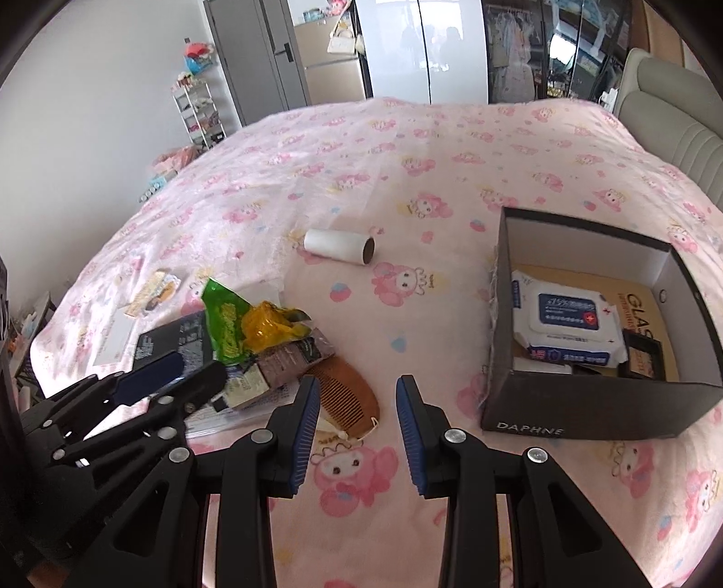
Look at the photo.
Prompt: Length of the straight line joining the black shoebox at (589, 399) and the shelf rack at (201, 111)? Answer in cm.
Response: About 286.9 cm

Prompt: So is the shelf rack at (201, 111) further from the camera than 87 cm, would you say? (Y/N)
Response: Y

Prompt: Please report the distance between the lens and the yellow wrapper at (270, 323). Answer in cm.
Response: About 28.6 cm

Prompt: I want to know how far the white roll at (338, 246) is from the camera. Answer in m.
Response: About 0.394 m

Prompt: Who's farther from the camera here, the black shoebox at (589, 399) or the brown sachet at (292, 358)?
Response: The brown sachet

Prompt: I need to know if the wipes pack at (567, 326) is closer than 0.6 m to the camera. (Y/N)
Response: Y

